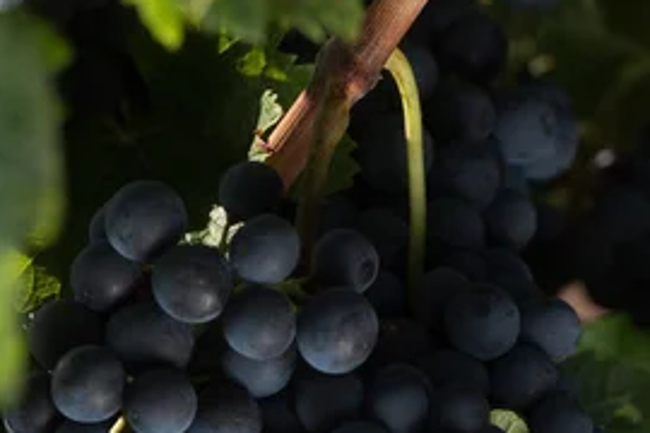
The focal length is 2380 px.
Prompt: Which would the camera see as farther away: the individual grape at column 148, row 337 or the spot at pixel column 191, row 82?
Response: The spot at pixel column 191, row 82 is farther.

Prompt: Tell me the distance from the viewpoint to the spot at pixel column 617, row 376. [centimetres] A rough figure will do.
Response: 54 centimetres, roughly.

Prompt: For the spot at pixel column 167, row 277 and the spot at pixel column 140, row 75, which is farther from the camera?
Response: It would be the spot at pixel column 140, row 75.

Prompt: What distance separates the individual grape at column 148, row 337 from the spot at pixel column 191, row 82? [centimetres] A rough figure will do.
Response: Best guess: 9 centimetres.

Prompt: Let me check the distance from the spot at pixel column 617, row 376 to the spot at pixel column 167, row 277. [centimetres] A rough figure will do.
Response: Approximately 15 centimetres.

